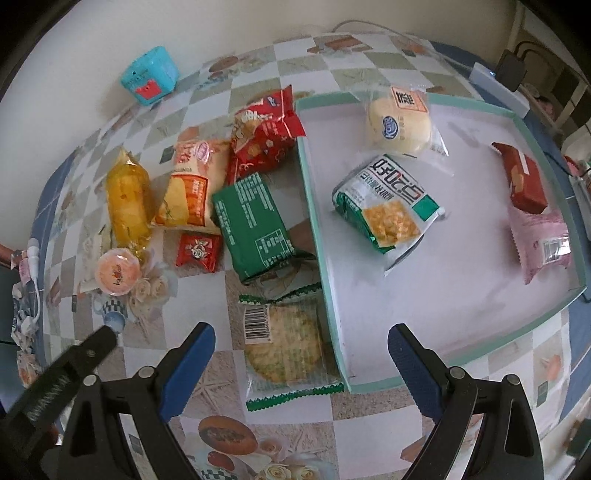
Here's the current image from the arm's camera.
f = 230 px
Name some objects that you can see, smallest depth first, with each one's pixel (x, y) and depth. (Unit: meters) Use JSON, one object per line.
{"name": "round wrapped cake", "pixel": [392, 126], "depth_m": 0.127}
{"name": "green snack packet", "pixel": [287, 357], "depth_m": 0.127}
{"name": "green snack packet", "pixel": [390, 208], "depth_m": 0.130}
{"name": "white shallow box", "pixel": [462, 292], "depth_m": 0.137}
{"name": "red snack bag", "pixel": [263, 131], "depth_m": 0.139}
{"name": "green snack packet", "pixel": [257, 240], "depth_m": 0.143}
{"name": "yellow wrapped snack", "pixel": [130, 202], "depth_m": 0.156}
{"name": "pink jelly cup", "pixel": [117, 271], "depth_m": 0.159}
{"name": "yellow wrapped snack", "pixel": [201, 167], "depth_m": 0.160}
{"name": "red snack bag", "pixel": [204, 250], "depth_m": 0.161}

